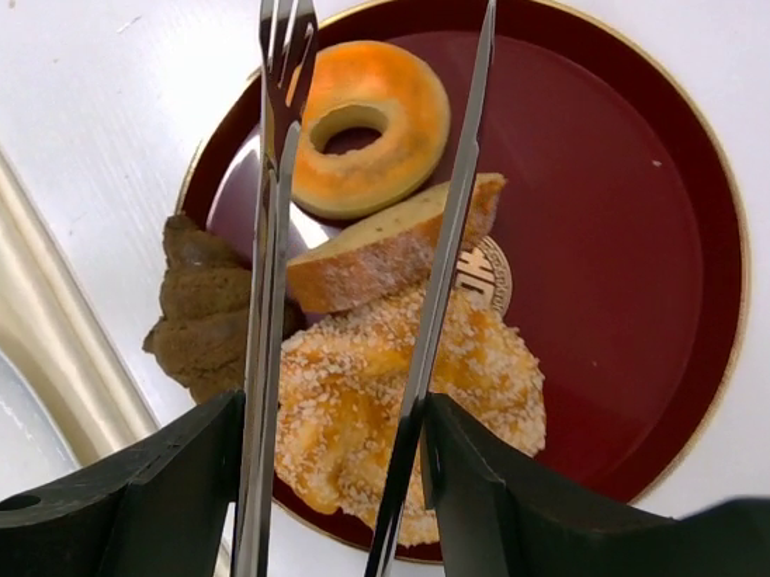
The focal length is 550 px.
**What's the sideways direction that gets the gripper clear of the plate at (620, 237)?**
left

**For the plate at (620, 237) to end up at the seeded orange bun at (343, 375), does it shift right or left?**
left

**As seen in the frame, on which horizontal side of the tan bread slice at (384, 253) are the fingertips?**
left

**Quick check: if the gripper pushes 30 cm straight ahead, do the fingertips stop short of the plate at (620, 237)? Write 1 for yes and 0 for no.**
0

**To get to the tan bread slice at (384, 253), what vertical direction in the photo does the seeded orange bun at (343, 375) need to move in?**
up

**Please state whether the seeded orange bun at (343, 375) is down or up from the plate at (620, 237) in the image frame.**
down

